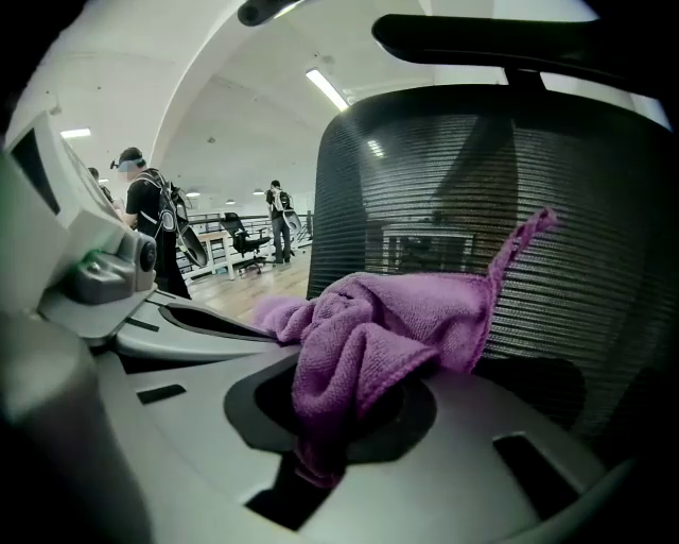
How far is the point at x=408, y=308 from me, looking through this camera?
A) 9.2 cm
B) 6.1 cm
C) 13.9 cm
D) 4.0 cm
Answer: A
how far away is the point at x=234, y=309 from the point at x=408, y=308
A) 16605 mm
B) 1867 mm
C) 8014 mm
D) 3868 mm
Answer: B
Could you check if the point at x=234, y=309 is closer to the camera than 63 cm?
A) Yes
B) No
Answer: B
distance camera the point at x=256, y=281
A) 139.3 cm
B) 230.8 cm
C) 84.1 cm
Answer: B
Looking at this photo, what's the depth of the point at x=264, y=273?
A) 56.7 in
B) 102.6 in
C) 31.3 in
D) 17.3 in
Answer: B
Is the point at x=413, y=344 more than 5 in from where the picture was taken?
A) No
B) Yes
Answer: A
